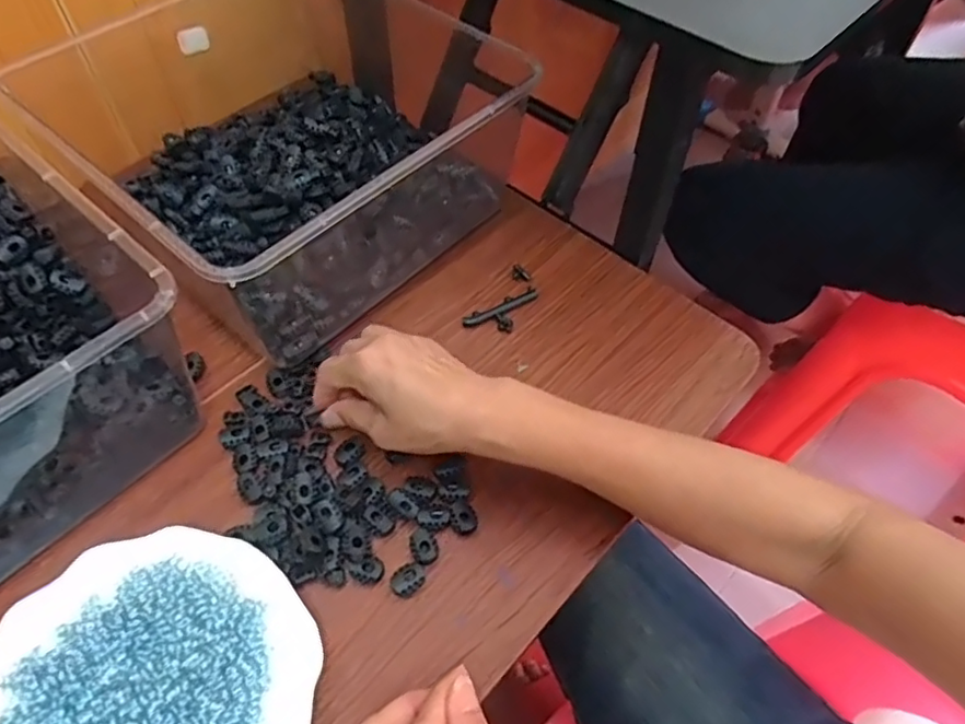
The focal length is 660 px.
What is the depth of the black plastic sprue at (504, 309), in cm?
54.5
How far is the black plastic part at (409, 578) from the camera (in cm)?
41.6
